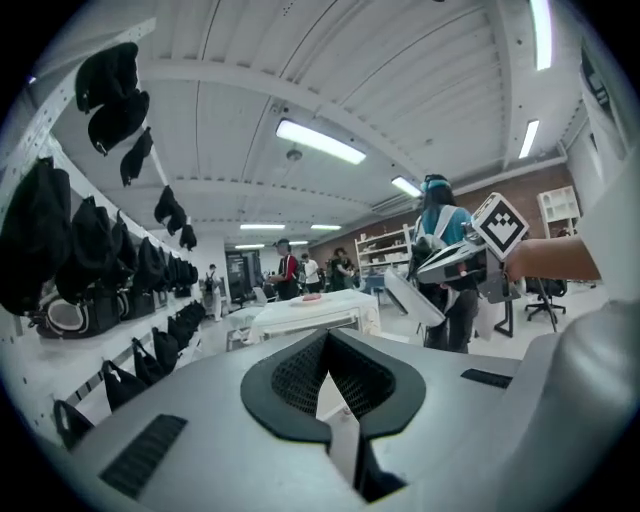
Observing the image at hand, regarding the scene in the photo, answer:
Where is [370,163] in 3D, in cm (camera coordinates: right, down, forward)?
(87.5, -169.7, 249.9)

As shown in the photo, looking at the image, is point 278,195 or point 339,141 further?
point 278,195

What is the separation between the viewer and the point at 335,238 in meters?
5.115

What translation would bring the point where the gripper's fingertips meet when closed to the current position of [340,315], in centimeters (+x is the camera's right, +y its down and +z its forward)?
(4.8, 14.5, 36.2)

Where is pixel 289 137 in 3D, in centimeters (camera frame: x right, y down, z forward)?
(-35.5, -123.3, 133.8)

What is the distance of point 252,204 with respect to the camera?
3.399 metres

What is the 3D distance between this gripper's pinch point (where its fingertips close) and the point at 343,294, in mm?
541

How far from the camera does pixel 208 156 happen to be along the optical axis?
1.647 meters

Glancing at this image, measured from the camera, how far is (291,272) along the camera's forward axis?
2.227 metres

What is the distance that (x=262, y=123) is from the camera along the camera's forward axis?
4.588 feet

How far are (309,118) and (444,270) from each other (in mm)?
2111

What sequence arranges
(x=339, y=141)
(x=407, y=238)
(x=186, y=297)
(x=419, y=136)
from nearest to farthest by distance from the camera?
(x=186, y=297)
(x=339, y=141)
(x=419, y=136)
(x=407, y=238)

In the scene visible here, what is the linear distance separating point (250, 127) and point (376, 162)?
7.083 ft

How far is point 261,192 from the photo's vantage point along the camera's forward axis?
9.054 feet

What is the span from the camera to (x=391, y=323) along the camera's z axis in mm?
2378

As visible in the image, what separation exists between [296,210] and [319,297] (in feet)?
13.066

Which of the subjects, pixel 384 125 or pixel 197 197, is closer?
pixel 384 125

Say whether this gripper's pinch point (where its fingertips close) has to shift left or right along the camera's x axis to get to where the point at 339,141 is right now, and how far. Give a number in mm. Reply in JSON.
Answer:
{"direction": "right", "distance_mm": 178}

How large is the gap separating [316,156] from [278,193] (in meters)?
1.163

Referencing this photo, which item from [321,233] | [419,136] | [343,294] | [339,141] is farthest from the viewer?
[321,233]

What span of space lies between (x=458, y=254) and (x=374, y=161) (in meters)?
2.914

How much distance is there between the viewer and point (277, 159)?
6.947ft

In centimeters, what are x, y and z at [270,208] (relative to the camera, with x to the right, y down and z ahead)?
(-140.3, -123.0, 381.0)

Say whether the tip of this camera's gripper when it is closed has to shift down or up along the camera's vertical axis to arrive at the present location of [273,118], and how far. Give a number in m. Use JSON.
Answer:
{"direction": "up", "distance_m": 1.646}

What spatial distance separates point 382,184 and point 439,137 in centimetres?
167.9

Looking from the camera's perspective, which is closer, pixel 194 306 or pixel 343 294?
pixel 343 294

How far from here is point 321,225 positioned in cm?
468.8
